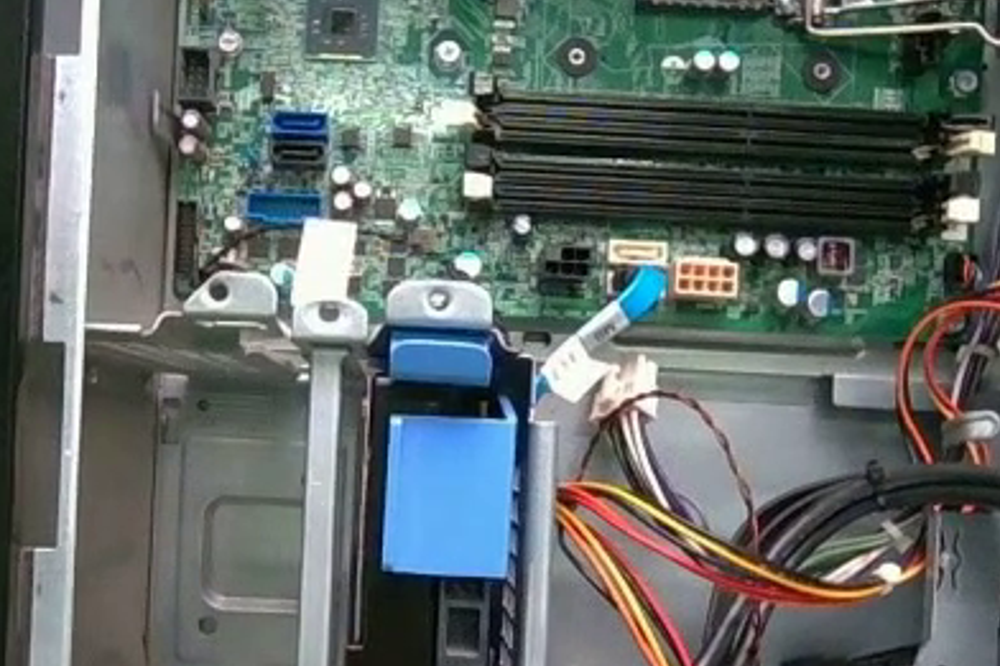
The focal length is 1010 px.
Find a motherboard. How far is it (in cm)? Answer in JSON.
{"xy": [508, 42], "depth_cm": 30.6}
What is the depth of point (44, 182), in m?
0.16
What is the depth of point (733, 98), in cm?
30.6
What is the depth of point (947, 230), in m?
0.30
